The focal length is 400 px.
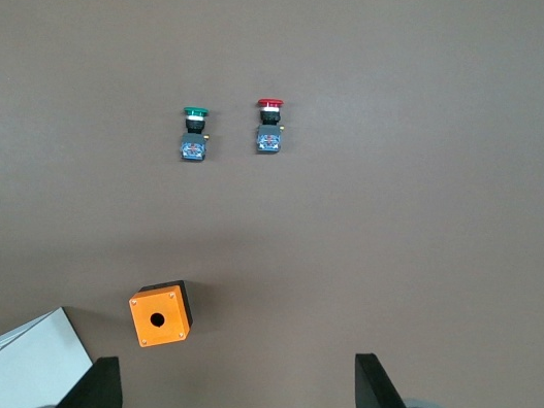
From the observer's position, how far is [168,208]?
25.26 inches

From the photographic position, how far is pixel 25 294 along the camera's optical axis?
2.150ft

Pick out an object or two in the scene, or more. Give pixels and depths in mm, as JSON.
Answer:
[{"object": "orange box", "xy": [161, 313], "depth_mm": 599}]

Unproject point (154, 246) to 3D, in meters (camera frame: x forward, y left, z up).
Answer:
(0.648, 0.193, -0.070)

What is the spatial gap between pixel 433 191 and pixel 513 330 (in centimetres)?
27.8

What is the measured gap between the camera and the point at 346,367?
26.47 inches

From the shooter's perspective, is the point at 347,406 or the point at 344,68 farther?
the point at 347,406

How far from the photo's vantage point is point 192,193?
63.9 centimetres

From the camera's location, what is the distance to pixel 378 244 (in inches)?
25.55

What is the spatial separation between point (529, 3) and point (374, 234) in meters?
0.414

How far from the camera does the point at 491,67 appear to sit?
2.031ft

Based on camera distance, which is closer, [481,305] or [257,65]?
[257,65]

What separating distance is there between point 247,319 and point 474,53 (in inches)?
21.73

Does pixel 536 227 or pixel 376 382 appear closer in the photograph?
pixel 376 382

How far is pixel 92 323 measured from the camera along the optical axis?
0.661 m

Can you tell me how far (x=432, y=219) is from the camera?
0.645 m

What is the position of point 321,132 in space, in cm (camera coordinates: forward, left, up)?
(62.9, -7.7, 11.2)

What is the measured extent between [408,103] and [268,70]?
0.221 metres
